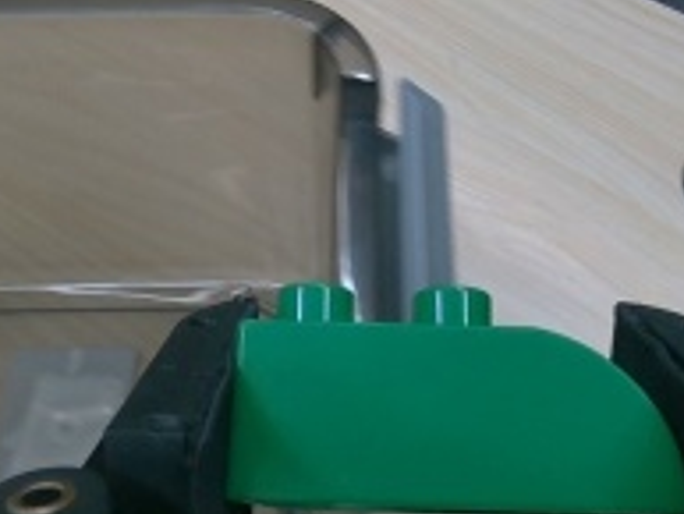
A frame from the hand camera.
Question: The green curved brick located at (444, 416) is less than 34 mm from camera, true? Return a boolean.
Answer: False

Question: Distance of the spot at pixel (51, 189) from the lens?
Answer: ~286 mm

Question: Depth check: which is nearer the camera, the spot at pixel (278, 129) or the spot at pixel (590, 320)?
Answer: The spot at pixel (278, 129)

Question: Seen from the camera, which is farther off, the spot at pixel (267, 295) or the spot at pixel (476, 388)?
Answer: The spot at pixel (267, 295)

